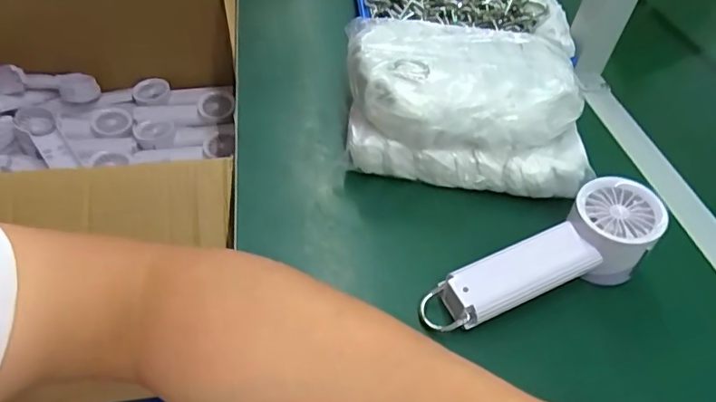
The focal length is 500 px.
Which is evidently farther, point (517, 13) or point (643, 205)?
point (517, 13)

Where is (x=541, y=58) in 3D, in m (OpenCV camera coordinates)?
(0.173, -0.134, 0.475)

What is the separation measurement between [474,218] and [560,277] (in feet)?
0.387

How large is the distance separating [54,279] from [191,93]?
702 millimetres

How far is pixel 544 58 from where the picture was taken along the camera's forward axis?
18.72 inches

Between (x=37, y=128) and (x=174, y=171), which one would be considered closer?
(x=174, y=171)

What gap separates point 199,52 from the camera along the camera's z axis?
2.927 ft

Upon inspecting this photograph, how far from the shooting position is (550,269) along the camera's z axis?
36.5 cm

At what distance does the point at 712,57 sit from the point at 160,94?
3.715ft

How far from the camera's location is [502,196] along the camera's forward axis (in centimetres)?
46.5

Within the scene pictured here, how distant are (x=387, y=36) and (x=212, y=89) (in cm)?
52.3

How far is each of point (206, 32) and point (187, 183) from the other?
1.467 feet

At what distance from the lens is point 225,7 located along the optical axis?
2.595ft

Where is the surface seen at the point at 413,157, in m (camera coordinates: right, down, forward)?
(0.049, -0.038, 0.443)

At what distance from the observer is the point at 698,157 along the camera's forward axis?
1.194m

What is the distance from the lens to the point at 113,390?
1.400 ft

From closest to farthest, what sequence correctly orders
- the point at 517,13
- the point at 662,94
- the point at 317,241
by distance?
the point at 317,241, the point at 517,13, the point at 662,94

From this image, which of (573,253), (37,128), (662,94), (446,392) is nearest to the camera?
(446,392)

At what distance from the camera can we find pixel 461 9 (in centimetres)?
62.0

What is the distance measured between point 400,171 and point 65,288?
28.3cm

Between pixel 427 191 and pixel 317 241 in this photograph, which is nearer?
pixel 317 241

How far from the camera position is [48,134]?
792 millimetres

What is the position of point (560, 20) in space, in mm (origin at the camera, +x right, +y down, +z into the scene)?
(242, -216, 603)
